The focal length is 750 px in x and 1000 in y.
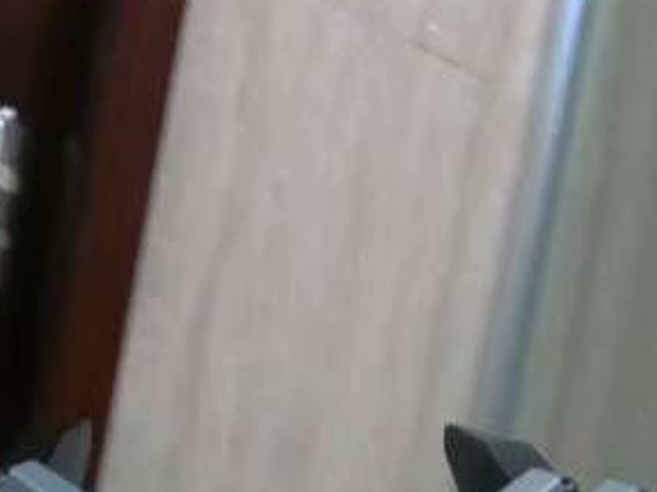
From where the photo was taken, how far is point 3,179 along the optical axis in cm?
66.5

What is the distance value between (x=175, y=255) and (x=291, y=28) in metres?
0.208

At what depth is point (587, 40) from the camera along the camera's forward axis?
3.126ft

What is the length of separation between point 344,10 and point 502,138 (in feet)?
0.876

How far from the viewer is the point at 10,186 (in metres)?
0.676

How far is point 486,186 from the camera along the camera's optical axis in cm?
94.1

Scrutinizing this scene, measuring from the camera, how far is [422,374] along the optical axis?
3.012 ft

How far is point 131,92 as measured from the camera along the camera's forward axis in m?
0.644

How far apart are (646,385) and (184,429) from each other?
485 mm

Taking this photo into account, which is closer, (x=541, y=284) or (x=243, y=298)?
(x=243, y=298)

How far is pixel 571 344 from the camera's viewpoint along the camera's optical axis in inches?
35.73

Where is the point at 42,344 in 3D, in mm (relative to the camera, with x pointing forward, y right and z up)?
(663, -263, -68)

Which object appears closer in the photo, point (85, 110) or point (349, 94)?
point (85, 110)

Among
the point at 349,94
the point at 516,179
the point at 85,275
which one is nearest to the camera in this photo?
the point at 85,275

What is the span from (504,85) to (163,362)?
49.2cm

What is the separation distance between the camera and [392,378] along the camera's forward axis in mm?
891

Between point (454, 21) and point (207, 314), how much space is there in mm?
387

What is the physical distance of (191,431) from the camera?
741 millimetres

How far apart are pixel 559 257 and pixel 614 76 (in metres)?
0.172

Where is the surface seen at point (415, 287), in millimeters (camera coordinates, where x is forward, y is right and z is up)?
(892, 98, -35)

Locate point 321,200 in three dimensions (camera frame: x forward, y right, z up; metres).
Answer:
(0.798, -0.009, 0.037)

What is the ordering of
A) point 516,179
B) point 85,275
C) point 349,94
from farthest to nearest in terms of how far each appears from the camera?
1. point 516,179
2. point 349,94
3. point 85,275

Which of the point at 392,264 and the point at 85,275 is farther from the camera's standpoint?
the point at 392,264
